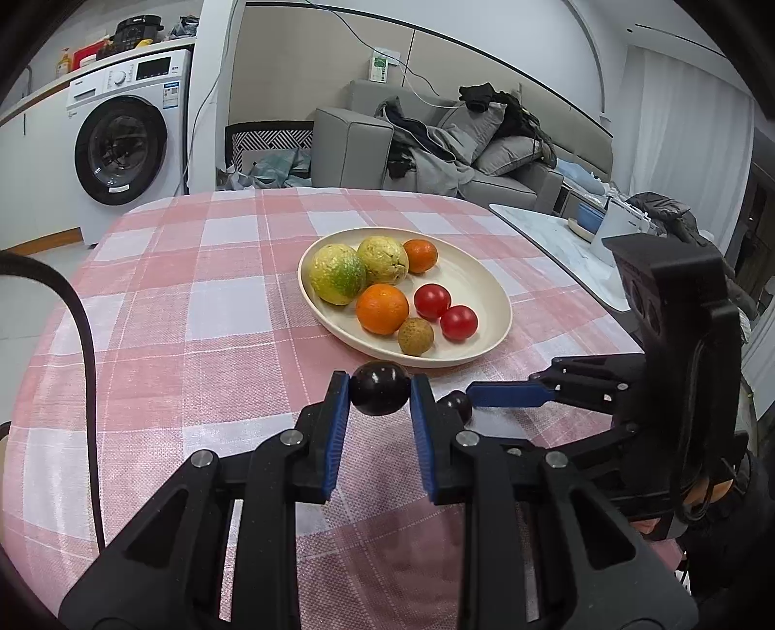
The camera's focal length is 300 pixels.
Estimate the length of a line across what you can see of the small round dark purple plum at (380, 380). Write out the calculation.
Real size ≈ 2.4 cm
Edges: (380, 360), (380, 416)
Size in the image = 416 − 360 = 56 px
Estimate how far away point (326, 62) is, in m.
1.304
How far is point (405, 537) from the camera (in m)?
0.121
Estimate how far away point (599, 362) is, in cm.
16.7
